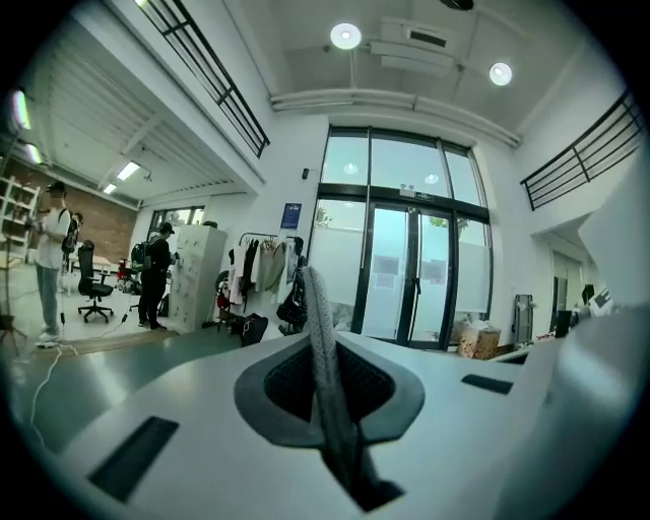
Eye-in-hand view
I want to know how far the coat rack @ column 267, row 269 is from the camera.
1.97 metres

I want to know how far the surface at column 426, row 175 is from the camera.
2.55 metres

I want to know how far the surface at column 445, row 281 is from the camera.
2.27 metres

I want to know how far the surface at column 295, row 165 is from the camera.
2.62 metres

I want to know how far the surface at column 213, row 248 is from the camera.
2.30 metres

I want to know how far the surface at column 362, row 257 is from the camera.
2.50 metres

